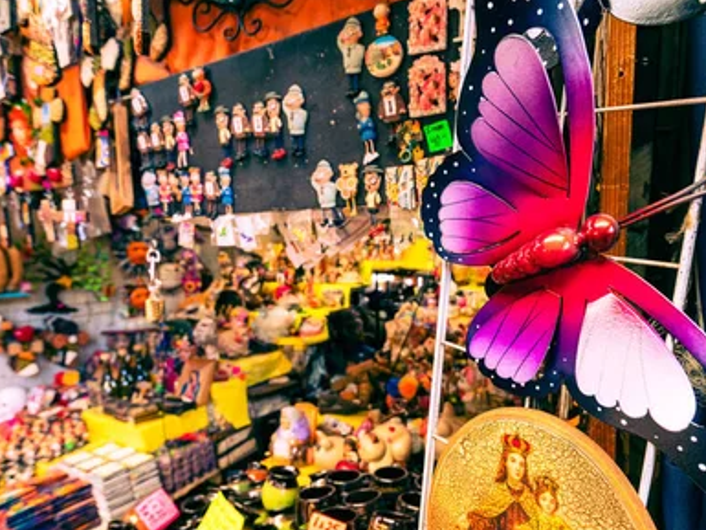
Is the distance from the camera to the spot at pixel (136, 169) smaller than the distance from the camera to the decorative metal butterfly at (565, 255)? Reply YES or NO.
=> NO
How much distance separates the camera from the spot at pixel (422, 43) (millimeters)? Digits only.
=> 645
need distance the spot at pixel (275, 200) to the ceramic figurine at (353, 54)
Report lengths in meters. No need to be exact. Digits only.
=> 0.23
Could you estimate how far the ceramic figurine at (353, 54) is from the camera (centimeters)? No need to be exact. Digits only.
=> 71
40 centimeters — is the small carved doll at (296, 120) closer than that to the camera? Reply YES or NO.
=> NO
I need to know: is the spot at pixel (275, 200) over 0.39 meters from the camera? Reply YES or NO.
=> YES
